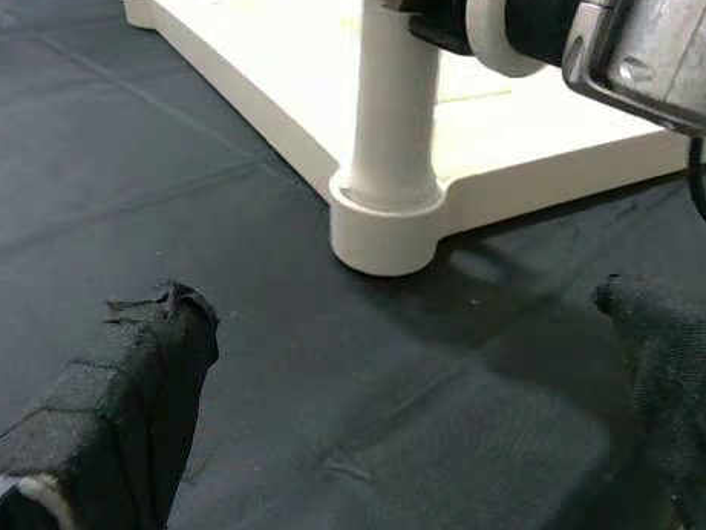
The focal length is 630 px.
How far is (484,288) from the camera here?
0.957 ft

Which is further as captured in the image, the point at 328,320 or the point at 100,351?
the point at 328,320

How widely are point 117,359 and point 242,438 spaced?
148mm

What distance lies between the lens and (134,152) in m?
0.40

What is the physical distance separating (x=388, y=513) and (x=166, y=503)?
0.414 ft

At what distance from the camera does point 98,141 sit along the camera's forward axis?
40.6 cm

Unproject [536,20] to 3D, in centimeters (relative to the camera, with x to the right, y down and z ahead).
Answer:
(5.6, -7.5, 18.8)

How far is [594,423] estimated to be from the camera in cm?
22.7

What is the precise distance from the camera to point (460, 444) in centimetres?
21.7

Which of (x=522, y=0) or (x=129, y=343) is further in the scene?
(x=522, y=0)

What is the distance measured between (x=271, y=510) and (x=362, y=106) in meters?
0.17

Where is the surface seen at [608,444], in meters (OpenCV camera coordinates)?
(0.091, 0.064, 0.221)

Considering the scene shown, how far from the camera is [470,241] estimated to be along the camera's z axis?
324 mm

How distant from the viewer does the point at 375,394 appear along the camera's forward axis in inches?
9.24

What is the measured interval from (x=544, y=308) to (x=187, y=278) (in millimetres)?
163

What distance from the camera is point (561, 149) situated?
0.34 meters

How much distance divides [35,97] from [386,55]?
0.33m

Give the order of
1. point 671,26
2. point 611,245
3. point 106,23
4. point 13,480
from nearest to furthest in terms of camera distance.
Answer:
point 13,480
point 671,26
point 611,245
point 106,23

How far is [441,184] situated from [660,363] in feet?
0.73

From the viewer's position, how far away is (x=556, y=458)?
0.21 m

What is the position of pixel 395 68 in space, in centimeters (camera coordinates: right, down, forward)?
(1.7, -7.9, 24.8)

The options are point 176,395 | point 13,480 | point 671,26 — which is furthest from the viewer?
point 671,26

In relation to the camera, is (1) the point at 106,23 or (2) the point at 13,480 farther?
(1) the point at 106,23
